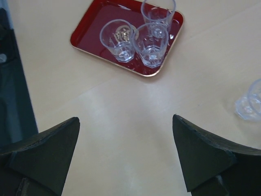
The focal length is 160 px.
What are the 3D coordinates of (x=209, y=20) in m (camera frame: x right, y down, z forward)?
(0.169, -0.171, 0.346)

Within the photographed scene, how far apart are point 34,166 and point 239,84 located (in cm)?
33.9

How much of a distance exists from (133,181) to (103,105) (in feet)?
0.52

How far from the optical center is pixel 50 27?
435mm

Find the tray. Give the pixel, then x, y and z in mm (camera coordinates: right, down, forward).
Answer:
(87, 32), at (-108, -165, 400)

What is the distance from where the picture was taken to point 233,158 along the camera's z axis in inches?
2.39

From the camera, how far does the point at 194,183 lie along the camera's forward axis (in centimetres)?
9.8

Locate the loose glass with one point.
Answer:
[250, 104]

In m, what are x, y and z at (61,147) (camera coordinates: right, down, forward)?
(-0.048, 0.034, 0.111)

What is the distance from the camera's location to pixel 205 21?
34.7cm

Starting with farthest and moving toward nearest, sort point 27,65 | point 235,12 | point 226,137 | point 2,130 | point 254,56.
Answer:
point 27,65
point 2,130
point 235,12
point 254,56
point 226,137

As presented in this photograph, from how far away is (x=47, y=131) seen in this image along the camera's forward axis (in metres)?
0.10

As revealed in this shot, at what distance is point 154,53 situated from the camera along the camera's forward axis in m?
0.30

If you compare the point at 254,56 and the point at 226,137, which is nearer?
the point at 226,137

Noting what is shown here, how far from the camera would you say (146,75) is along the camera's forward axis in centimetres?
32.2

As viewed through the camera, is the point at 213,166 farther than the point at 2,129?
No

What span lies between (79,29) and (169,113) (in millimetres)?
298

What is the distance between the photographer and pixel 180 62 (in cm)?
33.4

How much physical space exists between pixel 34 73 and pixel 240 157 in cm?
45.6
